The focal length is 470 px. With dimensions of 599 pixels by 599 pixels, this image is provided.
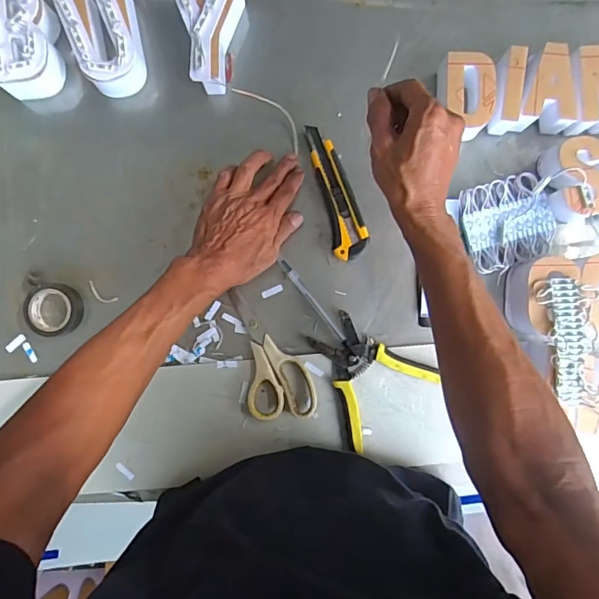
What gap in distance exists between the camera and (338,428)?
0.544 meters

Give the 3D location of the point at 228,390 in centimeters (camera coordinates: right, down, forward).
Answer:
(-8.2, 10.5, 54.7)

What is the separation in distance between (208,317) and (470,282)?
0.991ft

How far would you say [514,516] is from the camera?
0.331m

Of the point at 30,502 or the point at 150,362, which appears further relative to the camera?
the point at 150,362

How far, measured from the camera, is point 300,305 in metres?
0.555

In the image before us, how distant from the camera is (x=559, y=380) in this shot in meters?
0.500

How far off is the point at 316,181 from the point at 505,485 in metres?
0.365

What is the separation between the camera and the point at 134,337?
1.315 feet

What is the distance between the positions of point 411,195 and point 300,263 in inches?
7.67

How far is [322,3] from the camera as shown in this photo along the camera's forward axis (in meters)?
0.558

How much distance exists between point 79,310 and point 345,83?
0.405m

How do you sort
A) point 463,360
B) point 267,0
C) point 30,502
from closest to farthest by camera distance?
1. point 30,502
2. point 463,360
3. point 267,0

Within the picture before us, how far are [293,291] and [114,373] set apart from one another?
0.770 ft

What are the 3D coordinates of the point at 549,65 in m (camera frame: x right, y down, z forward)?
(0.267, -0.251, 0.506)

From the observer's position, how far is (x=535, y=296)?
1.655 ft

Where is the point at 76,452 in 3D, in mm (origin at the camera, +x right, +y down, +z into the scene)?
(-159, 110, 338)

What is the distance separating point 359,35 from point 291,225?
24.2cm

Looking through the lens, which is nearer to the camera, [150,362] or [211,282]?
[150,362]

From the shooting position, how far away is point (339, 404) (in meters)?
0.544

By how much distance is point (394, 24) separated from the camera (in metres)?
0.552

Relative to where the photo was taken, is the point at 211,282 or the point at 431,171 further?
the point at 211,282

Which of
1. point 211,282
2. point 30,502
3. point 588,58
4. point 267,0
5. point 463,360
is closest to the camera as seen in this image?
point 30,502
